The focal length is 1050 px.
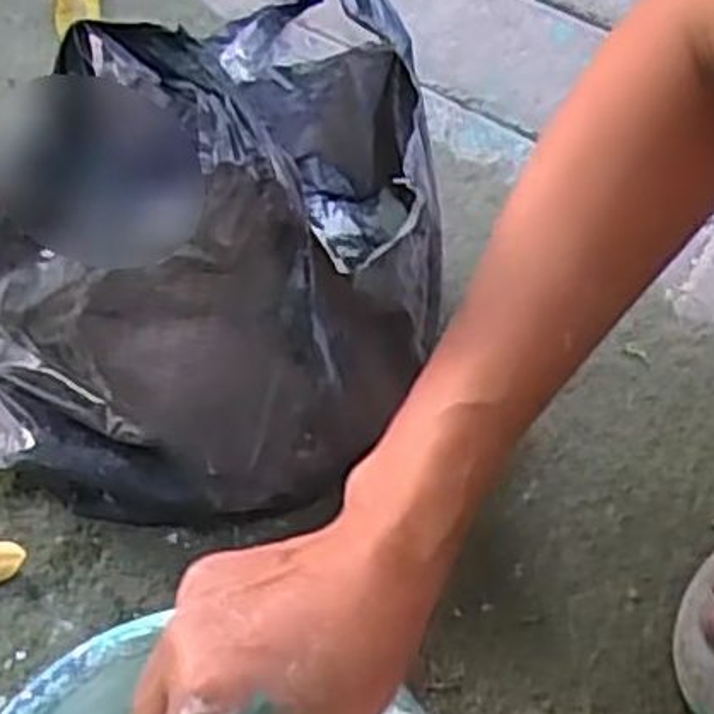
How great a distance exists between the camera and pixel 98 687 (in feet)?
1.412

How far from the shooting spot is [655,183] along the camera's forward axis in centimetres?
34.9

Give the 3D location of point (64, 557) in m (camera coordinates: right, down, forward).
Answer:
(-0.141, 0.096, 0.511)

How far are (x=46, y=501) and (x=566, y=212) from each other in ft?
1.007

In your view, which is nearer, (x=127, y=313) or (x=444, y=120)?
(x=127, y=313)

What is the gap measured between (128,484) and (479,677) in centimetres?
18.4

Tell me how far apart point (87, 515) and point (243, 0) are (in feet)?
1.211

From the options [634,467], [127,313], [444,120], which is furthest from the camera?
[444,120]

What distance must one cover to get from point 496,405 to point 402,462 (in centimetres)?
3.9

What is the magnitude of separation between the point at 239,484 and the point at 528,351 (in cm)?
17.4

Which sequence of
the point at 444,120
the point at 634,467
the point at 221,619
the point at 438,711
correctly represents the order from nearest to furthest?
the point at 221,619
the point at 438,711
the point at 634,467
the point at 444,120

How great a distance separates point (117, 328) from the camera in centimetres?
42.9

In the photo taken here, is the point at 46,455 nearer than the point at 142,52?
No

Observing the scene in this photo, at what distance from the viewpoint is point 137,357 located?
43.7 centimetres

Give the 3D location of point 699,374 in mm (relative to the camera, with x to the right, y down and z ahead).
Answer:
(182, 9, 558)

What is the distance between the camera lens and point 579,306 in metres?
0.363

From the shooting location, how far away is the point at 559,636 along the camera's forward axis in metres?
0.494

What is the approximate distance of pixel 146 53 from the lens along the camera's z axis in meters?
0.372

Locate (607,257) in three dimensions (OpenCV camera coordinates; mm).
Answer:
(86, -34, 359)

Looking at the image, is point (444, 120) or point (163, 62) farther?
point (444, 120)

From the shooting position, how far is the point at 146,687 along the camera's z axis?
36.6 cm

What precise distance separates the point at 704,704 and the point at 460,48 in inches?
16.63

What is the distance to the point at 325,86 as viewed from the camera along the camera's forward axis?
498 mm
